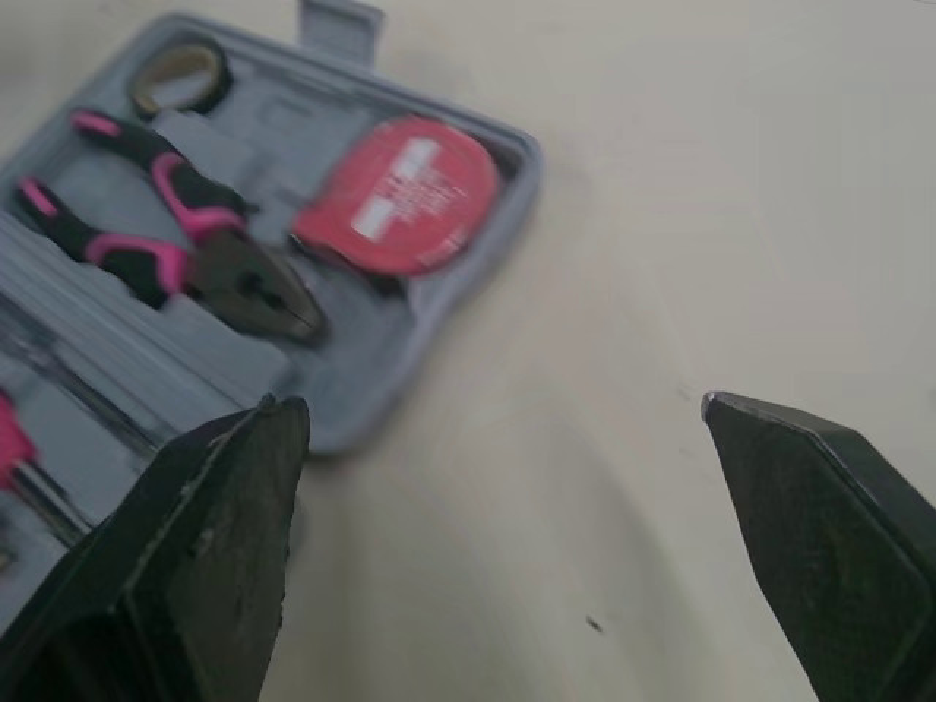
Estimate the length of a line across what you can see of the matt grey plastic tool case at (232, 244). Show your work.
Real size ~ 14.3 cm
Edge pixels: (107, 395), (374, 75)
Apparent size = sqrt((374 - 107)**2 + (395 - 75)**2) = 417 px
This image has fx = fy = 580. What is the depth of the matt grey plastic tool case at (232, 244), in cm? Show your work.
Distance = focal length * real size / apparent size = 580 * 14.3 / 417 = 19.9 cm
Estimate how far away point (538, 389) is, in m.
0.153
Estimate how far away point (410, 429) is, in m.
0.157
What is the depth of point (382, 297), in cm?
16.9
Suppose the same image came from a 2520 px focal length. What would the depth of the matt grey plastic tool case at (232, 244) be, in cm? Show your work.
Distance = focal length * real size / apparent size = 2520 * 14.3 / 417 = 86.4 cm
